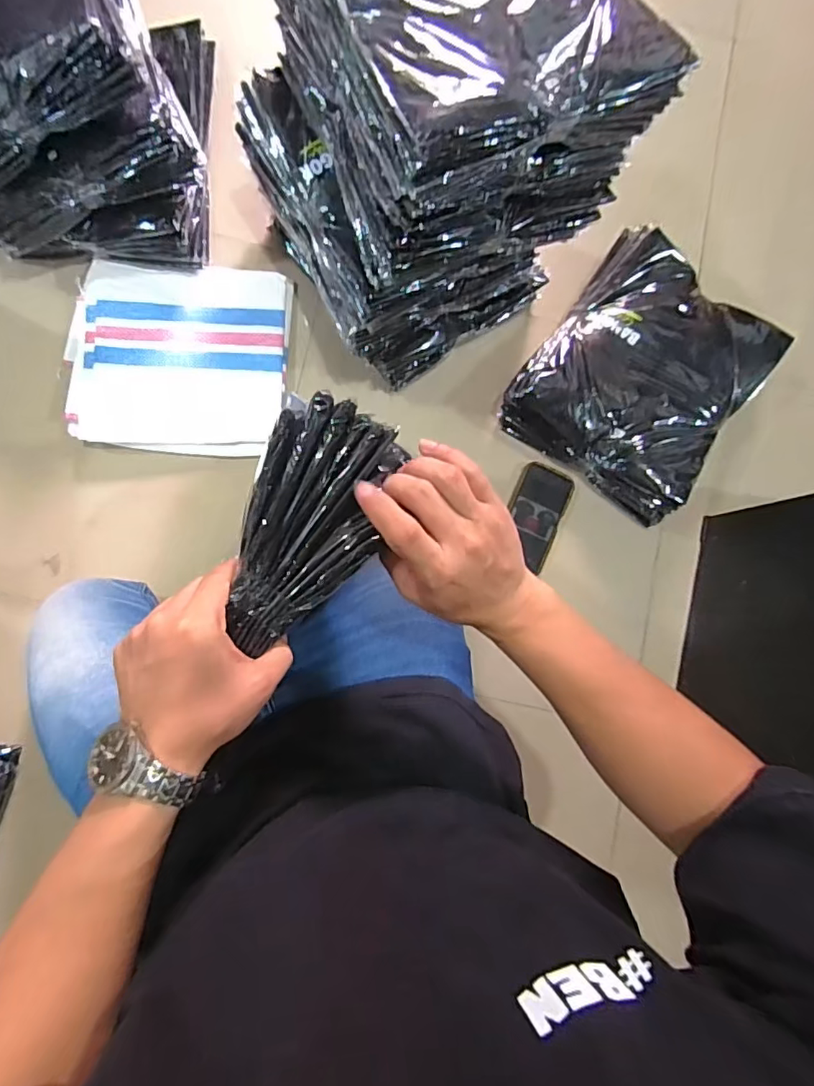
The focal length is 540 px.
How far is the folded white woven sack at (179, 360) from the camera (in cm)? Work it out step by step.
Endpoints: (65, 356), (288, 356)
Actual size ≈ 33.3 cm
Size in the image = 288 − 65 = 223 px
Depth = focal length × actual size / size in the image = 540 × 33.3 / 223 = 80.6 cm
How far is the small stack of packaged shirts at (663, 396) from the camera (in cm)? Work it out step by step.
Endpoints: (663, 233), (521, 443)
Actual size ≈ 39.0 cm
Size in the image = √((663 − 521)² + (443 − 233)²) = 254 px
Depth = focal length × actual size / size in the image = 540 × 39.0 / 254 = 82.9 cm
